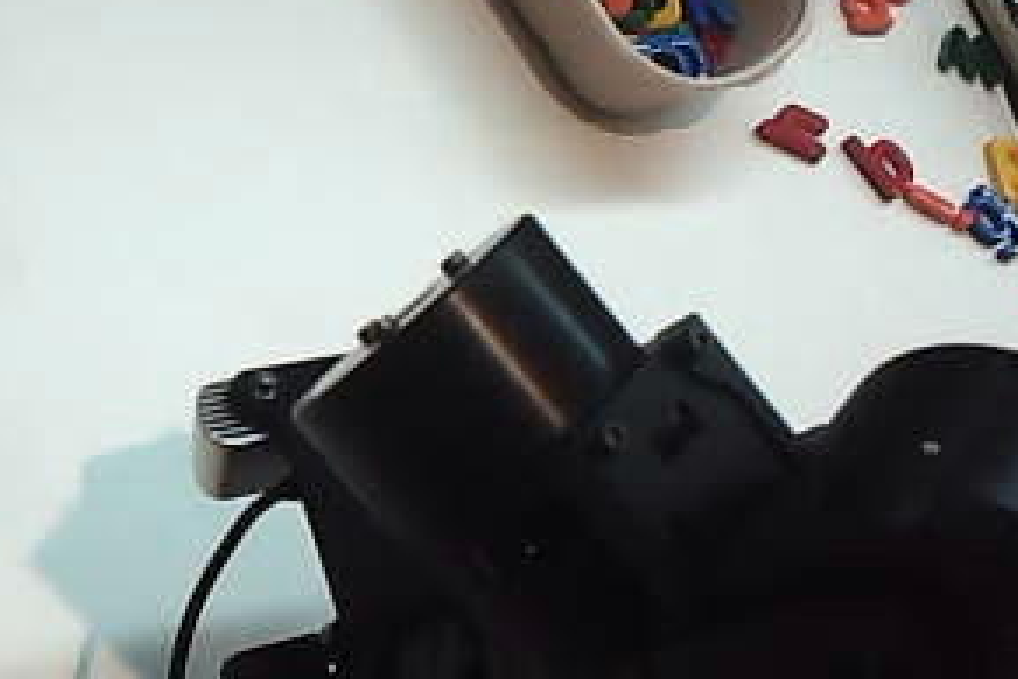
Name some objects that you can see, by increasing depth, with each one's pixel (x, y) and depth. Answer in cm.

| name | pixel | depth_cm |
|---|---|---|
| red plastic letter | [799, 131] | 65.8 |
| red plastic letter | [883, 166] | 67.0 |

